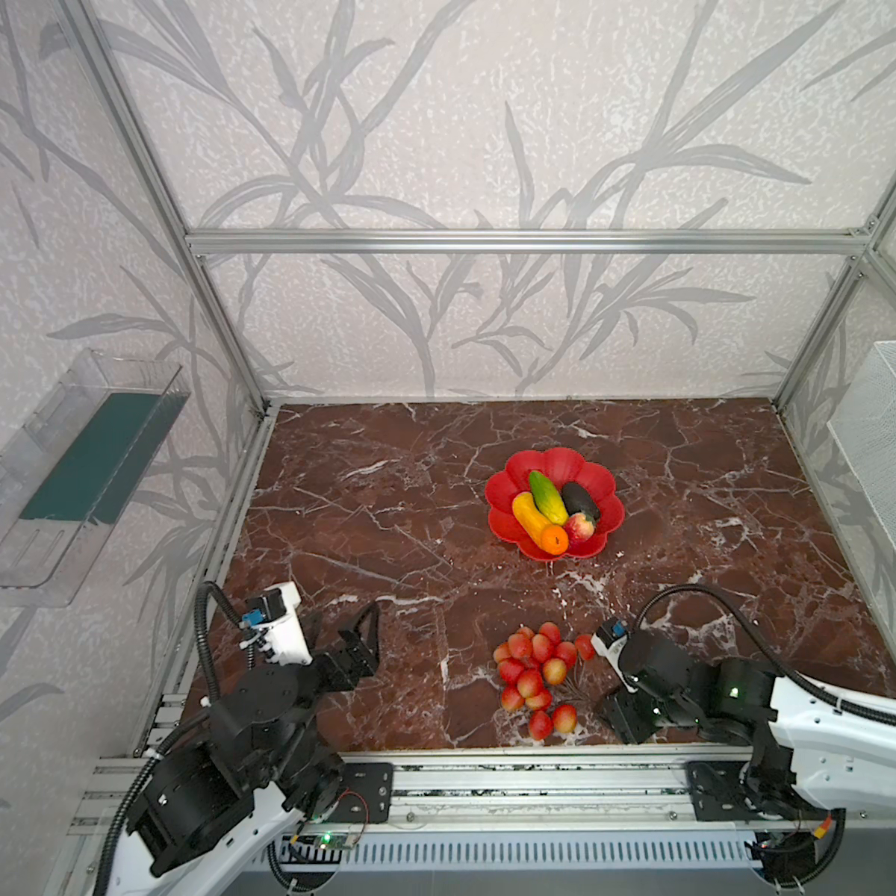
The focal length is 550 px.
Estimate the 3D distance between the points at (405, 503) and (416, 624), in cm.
24.9
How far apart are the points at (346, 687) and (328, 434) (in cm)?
66.3
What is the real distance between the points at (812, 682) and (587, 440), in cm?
67.9
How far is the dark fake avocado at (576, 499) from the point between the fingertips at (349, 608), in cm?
47.2
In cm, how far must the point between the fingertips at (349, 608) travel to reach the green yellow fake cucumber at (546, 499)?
43.6
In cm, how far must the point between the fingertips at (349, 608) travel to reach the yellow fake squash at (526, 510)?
39.6
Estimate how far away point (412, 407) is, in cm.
123.2
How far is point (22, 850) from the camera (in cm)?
66.1
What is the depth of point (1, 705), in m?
0.637
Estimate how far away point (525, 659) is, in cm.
82.1
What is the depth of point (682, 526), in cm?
103.8
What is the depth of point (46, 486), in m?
0.679
